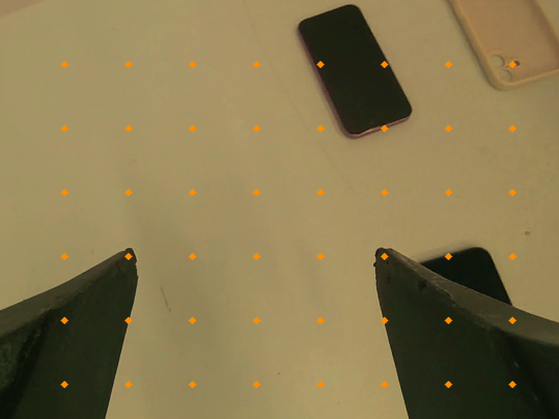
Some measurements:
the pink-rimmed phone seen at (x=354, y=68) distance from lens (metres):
0.415
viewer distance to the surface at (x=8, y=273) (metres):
0.380
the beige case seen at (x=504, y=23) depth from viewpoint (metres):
0.425
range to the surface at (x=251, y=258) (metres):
0.374
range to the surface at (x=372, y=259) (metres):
0.370
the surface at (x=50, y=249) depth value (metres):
0.384
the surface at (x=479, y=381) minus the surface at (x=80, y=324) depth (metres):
-0.021
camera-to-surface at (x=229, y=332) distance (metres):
0.358
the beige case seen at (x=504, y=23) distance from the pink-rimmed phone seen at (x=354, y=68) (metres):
0.164
